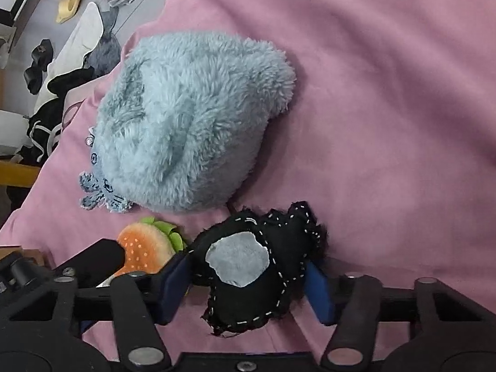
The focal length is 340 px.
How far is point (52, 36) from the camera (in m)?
1.554
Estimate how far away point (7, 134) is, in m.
1.402
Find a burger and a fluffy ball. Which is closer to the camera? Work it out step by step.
Burger: pixel (146, 246), depth ≈ 18.0 cm
Fluffy ball: pixel (186, 123), depth ≈ 12.5 cm
Comparison: 12.5 < 18.0
Answer: fluffy ball
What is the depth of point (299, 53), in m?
0.151
